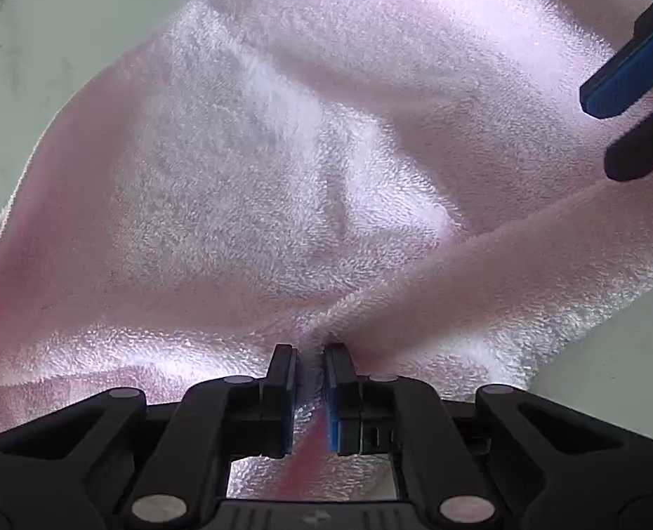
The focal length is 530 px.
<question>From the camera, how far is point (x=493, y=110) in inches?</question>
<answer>8.1</answer>
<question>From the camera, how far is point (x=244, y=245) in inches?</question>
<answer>7.8</answer>
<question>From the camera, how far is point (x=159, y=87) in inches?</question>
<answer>8.7</answer>
